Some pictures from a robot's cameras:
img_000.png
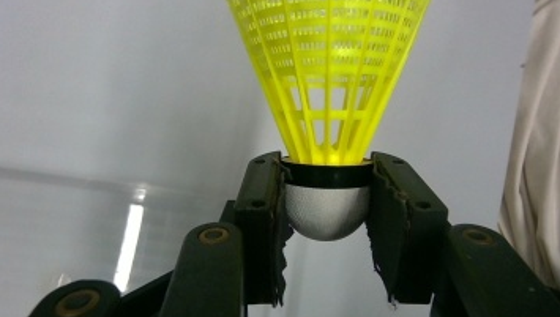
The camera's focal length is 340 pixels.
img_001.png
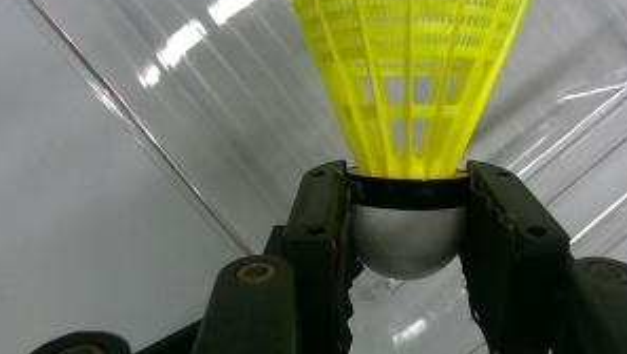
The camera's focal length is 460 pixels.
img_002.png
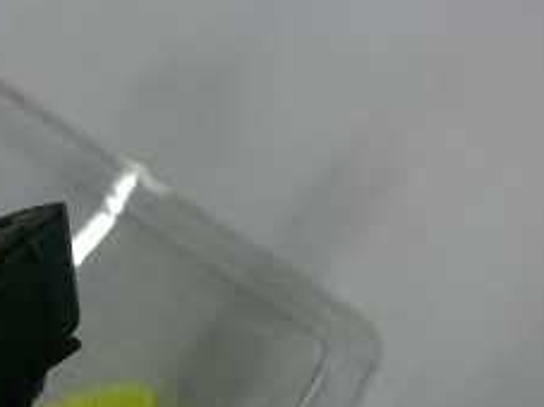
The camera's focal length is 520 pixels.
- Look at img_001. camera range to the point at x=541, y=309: 7.2 centimetres
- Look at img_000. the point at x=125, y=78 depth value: 24.5 centimetres
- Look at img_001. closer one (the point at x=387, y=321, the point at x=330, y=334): the point at x=330, y=334
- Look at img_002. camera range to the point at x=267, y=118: 25.2 centimetres
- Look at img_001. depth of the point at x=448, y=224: 9.0 centimetres
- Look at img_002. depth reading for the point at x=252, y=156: 24.7 centimetres
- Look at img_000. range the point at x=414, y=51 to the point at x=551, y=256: 20.2 centimetres
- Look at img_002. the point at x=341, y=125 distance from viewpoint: 25.2 centimetres
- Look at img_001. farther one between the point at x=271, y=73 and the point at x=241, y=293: the point at x=271, y=73
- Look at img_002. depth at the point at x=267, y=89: 25.6 centimetres
